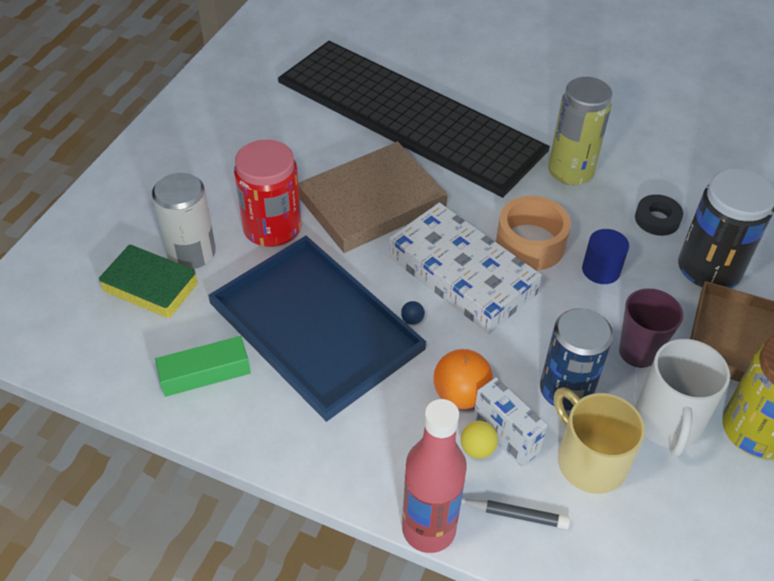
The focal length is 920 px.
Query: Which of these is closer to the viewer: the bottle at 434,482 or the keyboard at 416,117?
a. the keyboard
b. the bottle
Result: b
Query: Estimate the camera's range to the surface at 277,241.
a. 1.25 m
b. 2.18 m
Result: a
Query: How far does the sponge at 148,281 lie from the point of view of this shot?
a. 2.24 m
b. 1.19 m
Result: b
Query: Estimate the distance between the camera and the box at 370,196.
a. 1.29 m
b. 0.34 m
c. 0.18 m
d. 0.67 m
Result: a
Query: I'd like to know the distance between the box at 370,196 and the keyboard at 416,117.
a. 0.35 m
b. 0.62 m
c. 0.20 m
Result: c
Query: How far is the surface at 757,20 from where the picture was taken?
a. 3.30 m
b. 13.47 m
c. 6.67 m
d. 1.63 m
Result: d
